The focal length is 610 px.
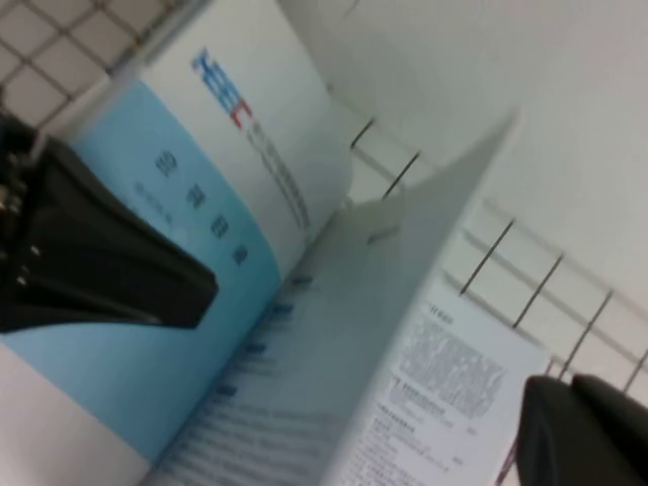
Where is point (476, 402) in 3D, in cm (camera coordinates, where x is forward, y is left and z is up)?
(44.1, -11.0, -10.5)

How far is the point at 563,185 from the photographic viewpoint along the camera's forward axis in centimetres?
43.6

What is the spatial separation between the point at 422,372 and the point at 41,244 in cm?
31.6

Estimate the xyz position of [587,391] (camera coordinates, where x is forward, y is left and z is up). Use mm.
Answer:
(106, -46, -23)

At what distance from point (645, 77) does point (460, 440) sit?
0.257 meters

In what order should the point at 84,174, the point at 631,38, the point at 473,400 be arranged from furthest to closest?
the point at 473,400 → the point at 631,38 → the point at 84,174

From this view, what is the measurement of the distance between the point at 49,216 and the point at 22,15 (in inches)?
14.62

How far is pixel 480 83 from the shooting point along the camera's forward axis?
40.8 centimetres

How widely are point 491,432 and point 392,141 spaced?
0.241 m

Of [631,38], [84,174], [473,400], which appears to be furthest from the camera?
[473,400]

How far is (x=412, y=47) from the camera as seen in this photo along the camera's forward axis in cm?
42.1

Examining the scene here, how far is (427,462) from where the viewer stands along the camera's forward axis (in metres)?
0.420

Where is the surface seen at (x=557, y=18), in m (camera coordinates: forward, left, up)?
(0.337, -0.128, 0.129)

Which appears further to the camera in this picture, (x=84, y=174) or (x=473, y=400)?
(x=473, y=400)

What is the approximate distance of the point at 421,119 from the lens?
474 mm

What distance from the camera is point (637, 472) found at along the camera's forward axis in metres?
0.083

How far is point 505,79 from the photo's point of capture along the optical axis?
39.3cm

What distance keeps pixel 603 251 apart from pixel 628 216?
0.170ft

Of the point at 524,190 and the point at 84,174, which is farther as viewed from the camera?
the point at 524,190

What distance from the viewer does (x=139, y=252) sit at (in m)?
0.192

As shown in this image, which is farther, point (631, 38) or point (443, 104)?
point (443, 104)

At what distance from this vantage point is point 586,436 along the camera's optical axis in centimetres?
9.1

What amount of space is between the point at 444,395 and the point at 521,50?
9.24 inches
